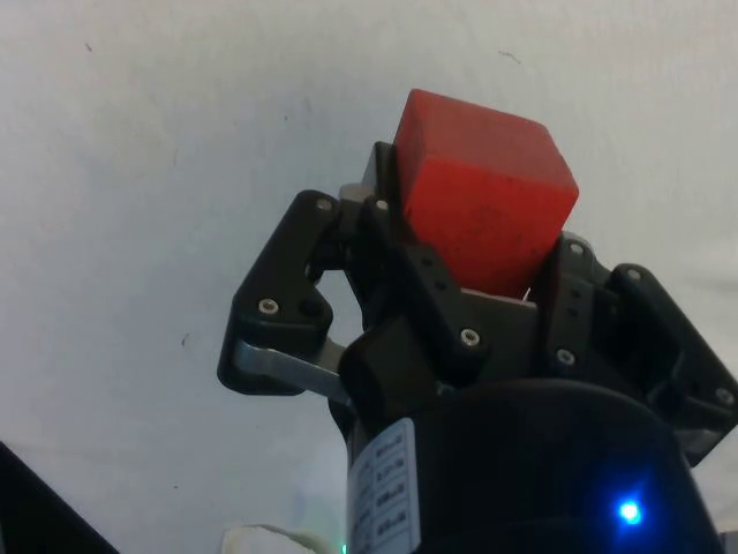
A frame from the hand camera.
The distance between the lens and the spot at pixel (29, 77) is 439 mm.
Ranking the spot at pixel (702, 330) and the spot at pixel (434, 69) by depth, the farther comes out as the spot at pixel (702, 330).
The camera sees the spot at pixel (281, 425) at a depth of 664 mm.
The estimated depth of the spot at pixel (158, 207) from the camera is 502 mm.
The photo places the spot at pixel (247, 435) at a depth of 672 mm.
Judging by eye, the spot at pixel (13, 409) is 638 mm from the camera.
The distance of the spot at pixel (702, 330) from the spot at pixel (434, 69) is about 336 mm.
